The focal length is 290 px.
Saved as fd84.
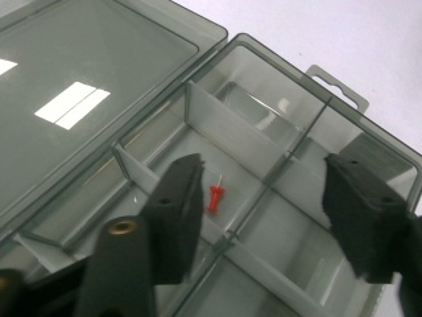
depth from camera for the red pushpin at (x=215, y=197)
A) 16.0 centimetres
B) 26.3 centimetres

A

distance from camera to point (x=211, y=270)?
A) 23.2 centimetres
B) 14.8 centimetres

B

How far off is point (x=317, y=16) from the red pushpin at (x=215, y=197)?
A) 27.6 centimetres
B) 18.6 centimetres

B

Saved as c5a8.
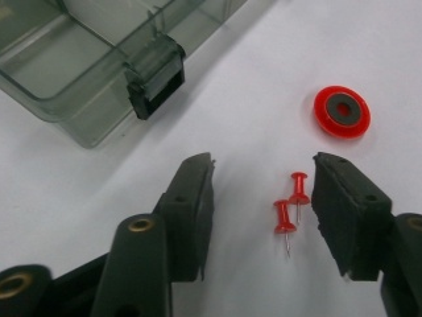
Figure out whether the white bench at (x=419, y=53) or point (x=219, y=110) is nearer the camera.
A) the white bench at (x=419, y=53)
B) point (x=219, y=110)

B

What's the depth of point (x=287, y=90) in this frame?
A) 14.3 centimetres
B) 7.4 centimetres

A

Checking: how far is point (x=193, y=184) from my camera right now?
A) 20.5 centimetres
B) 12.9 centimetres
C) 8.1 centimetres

C

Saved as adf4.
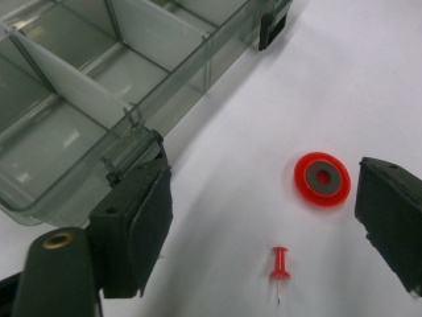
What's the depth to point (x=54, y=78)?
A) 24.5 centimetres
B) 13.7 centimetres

B

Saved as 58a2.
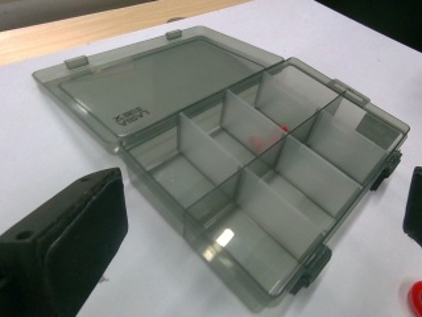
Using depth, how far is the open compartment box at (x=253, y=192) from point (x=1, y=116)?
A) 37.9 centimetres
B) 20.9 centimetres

B

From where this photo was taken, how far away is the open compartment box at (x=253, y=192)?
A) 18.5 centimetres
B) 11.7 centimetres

A

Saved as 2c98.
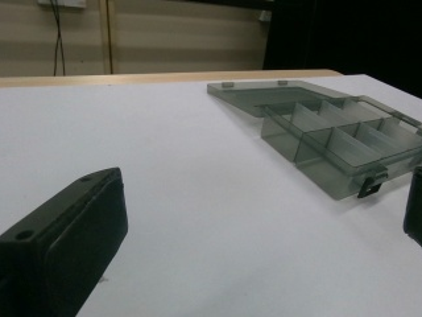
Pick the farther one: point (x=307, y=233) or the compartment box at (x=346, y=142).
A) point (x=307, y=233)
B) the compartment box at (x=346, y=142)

B

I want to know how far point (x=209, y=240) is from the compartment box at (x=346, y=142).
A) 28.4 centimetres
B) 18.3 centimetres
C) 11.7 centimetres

B

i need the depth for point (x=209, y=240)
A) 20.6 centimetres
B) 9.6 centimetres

A

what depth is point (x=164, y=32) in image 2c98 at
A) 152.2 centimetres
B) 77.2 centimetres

A

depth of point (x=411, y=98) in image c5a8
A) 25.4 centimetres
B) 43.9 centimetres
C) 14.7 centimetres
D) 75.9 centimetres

C

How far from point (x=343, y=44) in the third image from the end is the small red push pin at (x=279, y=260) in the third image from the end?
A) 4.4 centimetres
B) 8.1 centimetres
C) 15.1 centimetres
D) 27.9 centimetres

C

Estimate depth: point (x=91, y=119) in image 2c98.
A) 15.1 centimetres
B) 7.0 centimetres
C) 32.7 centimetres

C

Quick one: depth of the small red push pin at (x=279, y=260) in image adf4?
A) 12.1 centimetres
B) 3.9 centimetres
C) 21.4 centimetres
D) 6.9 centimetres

A

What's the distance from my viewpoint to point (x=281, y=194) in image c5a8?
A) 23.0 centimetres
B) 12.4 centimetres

B

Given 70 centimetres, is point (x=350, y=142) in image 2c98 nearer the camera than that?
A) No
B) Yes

B

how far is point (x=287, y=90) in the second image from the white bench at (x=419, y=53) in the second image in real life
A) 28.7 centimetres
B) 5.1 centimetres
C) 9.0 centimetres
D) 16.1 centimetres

C

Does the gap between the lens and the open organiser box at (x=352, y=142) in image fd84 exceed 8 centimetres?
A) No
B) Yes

B

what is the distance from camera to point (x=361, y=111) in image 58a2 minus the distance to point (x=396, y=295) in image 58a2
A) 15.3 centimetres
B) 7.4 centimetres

B

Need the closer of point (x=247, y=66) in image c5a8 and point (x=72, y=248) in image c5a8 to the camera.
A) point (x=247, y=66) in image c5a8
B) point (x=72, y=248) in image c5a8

B

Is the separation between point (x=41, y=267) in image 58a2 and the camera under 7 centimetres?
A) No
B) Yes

B

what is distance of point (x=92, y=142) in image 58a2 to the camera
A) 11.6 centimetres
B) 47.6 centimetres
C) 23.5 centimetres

C

